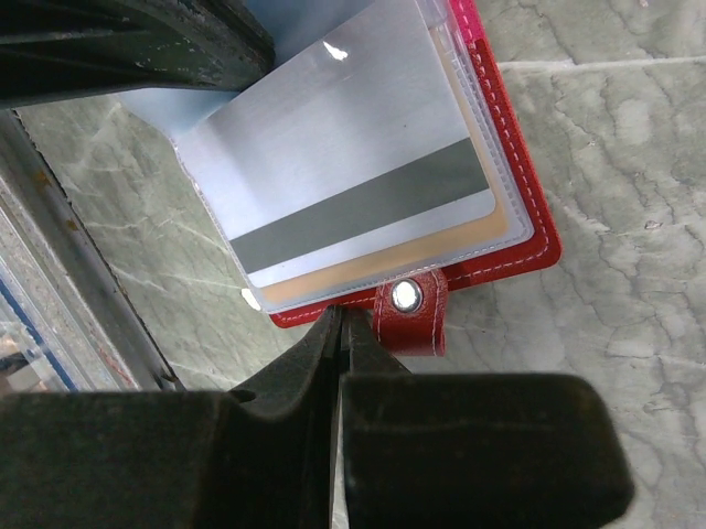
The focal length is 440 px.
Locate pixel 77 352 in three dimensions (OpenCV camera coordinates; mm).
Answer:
(-160, 51, 242)

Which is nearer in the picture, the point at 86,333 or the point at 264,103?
the point at 264,103

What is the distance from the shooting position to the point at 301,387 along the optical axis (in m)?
0.08

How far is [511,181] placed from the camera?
10.5 cm

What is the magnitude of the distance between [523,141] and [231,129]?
7.9 cm

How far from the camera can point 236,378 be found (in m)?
0.19

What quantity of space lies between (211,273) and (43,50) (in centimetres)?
10.7

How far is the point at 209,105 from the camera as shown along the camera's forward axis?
0.12 m

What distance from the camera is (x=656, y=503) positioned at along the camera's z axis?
0.14 m

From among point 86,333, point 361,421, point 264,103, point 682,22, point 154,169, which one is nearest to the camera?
point 361,421

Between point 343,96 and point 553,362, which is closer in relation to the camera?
point 343,96

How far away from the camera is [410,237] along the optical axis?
11.7cm

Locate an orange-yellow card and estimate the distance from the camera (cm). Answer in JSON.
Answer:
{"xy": [430, 257], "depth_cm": 11.8}

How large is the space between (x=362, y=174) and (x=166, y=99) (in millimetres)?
65

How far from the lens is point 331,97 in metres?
0.11

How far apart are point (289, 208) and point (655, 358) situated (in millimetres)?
110

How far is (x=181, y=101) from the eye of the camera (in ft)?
0.41

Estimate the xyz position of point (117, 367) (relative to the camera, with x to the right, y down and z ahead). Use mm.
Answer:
(-132, 57, 232)
